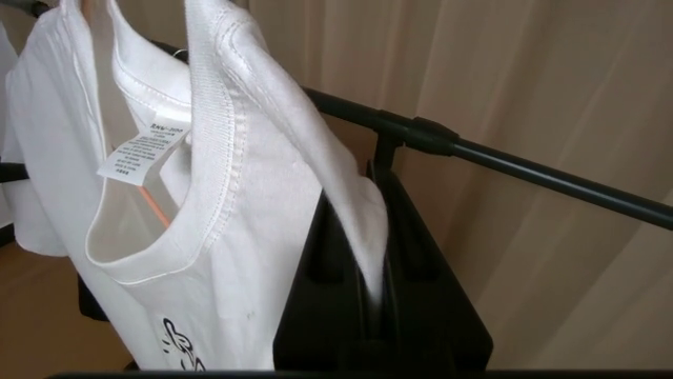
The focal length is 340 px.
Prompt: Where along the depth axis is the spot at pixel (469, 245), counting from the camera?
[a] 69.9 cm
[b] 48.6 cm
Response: [a]

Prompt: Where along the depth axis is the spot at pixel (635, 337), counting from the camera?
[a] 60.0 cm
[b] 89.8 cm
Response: [a]

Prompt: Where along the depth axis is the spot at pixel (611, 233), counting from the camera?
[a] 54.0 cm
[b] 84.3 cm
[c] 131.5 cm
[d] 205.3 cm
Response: [a]

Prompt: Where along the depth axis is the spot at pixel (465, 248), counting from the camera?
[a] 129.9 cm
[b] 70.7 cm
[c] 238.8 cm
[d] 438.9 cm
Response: [b]

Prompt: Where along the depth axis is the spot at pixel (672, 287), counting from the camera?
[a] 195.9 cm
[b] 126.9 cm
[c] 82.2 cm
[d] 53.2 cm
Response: [d]

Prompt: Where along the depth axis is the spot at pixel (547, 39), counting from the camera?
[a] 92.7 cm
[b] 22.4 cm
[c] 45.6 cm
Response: [c]

